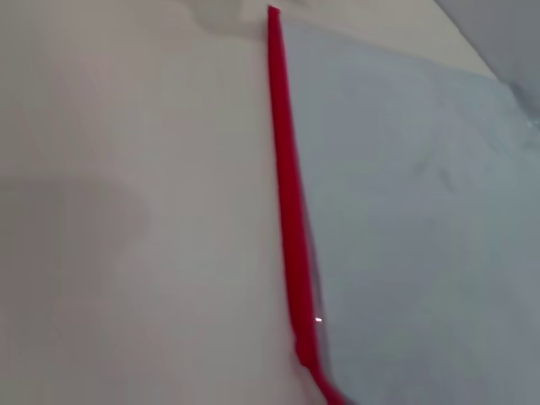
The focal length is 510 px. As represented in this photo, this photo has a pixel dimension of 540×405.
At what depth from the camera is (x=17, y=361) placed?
0.554ft

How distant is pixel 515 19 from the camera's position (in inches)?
15.83

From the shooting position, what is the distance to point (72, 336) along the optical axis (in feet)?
0.587

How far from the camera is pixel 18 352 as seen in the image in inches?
6.71

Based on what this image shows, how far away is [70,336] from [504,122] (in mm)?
332

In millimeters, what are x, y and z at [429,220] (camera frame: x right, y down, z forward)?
(88, 10, 292)

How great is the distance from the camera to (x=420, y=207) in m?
0.294

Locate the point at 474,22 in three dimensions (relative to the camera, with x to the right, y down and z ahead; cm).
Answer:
(16.7, -15.2, 43.3)

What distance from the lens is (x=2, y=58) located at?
22.8 centimetres

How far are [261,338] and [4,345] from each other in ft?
0.301

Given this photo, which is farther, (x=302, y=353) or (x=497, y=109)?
(x=497, y=109)

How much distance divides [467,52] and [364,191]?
0.703 ft

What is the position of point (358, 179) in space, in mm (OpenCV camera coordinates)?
(46, -14, 285)

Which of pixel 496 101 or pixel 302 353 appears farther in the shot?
pixel 496 101

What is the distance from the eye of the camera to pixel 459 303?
268mm

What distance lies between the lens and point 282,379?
202mm

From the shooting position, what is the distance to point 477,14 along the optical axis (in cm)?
42.9

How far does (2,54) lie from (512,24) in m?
0.362

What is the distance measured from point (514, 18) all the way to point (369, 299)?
0.284 m

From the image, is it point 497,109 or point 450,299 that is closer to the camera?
point 450,299

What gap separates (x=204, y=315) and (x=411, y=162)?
171mm
